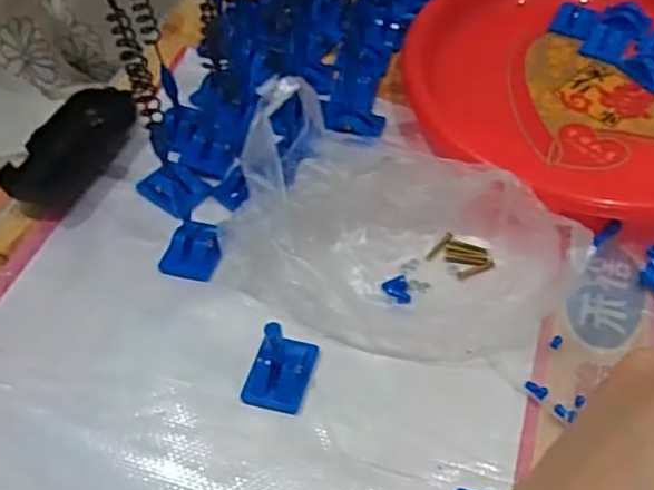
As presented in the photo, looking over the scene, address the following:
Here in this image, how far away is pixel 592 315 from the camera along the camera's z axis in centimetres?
40.3

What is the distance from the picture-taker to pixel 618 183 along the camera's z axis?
18.43 inches

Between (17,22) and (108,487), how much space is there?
0.945 meters

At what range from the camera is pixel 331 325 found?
1.314ft

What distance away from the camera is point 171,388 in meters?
0.398

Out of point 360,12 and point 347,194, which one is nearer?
point 347,194

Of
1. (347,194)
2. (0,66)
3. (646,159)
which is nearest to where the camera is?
(347,194)

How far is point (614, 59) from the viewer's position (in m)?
0.557

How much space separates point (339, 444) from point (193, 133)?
0.867ft

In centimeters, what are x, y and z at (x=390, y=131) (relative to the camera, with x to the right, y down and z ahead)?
(5.1, -8.7, 53.1)

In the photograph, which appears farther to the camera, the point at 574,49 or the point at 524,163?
the point at 574,49

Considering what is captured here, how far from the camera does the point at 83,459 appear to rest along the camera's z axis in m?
0.371

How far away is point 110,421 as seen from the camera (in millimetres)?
384

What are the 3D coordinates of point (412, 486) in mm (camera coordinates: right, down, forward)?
(45, 127, 347)

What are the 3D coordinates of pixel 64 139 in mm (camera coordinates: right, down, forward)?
(-188, -75, 523)

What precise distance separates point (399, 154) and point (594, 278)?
152 millimetres

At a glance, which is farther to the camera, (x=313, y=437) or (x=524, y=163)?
(x=524, y=163)

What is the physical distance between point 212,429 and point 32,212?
21.9 cm

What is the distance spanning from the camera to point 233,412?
384mm

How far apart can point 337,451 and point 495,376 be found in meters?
0.100

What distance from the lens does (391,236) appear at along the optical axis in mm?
449

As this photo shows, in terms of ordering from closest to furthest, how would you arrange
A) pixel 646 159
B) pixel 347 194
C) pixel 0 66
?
pixel 347 194, pixel 646 159, pixel 0 66

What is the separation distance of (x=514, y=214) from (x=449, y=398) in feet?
0.433
